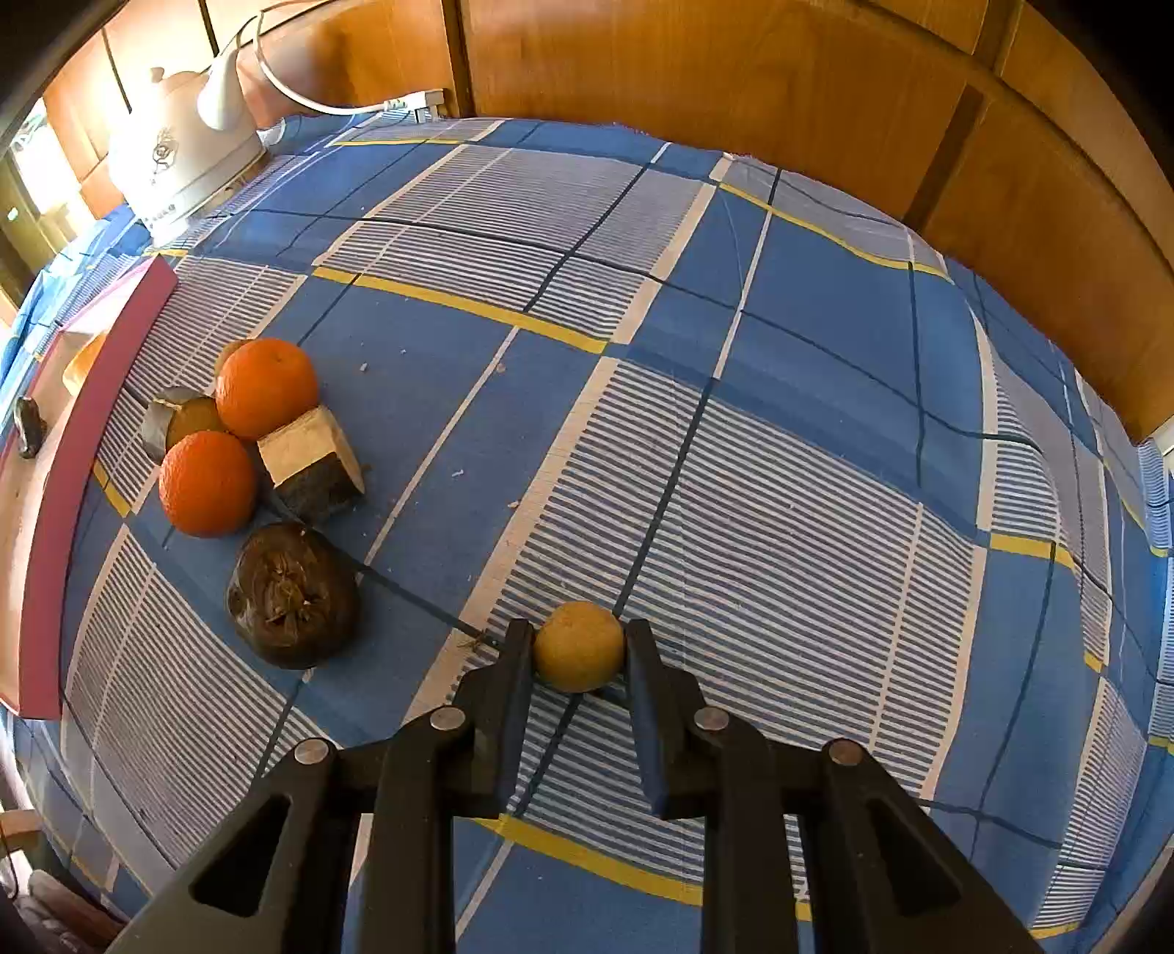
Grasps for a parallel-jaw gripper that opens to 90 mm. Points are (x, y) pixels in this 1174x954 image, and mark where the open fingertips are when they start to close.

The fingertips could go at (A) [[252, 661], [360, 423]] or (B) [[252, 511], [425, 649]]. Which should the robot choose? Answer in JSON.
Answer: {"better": "A", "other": "blocked"}

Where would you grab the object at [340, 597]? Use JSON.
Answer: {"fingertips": [[285, 682], [350, 423]]}

